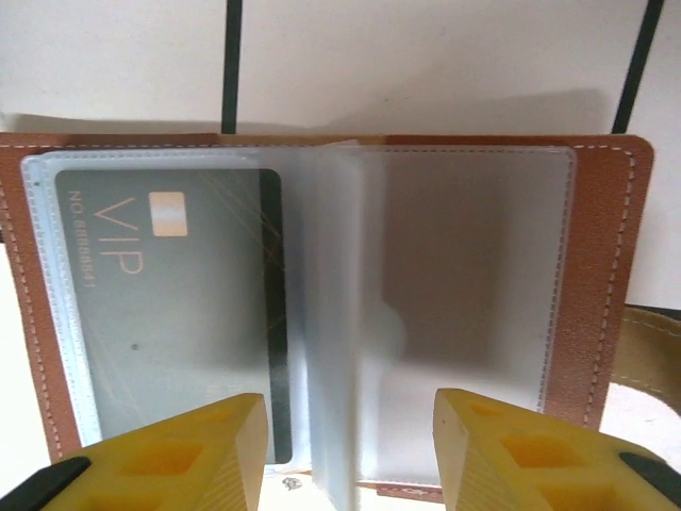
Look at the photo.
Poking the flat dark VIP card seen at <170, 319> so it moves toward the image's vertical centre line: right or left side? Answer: Left
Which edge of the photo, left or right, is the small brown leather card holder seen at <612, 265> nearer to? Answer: Right
